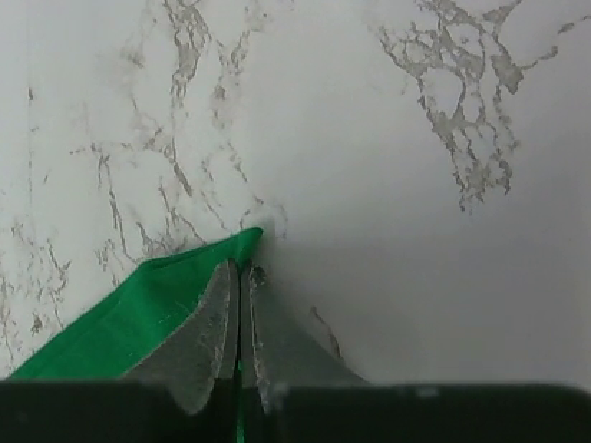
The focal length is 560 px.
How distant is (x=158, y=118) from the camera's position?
0.553ft

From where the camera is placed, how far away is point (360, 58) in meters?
0.141

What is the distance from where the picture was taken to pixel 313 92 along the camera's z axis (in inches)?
5.76

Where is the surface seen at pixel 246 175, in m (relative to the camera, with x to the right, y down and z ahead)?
(-0.014, -0.013, 0.155)

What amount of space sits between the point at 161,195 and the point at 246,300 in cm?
6.3

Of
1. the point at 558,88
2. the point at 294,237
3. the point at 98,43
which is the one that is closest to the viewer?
the point at 558,88

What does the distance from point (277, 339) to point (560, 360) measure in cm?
6.5

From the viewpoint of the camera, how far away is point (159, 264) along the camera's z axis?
0.167 metres

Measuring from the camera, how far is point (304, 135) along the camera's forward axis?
148mm

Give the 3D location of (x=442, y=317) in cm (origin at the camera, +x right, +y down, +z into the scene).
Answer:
(3.4, 2.2, 13.3)

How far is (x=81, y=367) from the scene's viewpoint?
0.595ft

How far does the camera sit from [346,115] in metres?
0.143

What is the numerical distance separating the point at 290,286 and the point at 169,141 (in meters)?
0.058

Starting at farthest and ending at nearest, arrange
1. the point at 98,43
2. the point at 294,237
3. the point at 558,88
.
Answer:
the point at 98,43 > the point at 294,237 > the point at 558,88

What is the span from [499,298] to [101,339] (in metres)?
0.120

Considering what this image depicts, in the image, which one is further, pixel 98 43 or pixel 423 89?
pixel 98 43

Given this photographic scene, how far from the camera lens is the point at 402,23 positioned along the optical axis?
0.448 feet

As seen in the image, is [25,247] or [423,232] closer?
[423,232]

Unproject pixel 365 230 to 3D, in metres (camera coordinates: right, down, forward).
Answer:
(0.017, 0.002, 0.141)

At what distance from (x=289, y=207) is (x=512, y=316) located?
0.059m

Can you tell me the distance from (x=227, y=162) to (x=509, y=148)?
7.3 cm

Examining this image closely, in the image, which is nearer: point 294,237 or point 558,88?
point 558,88

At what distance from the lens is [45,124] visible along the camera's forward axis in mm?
191
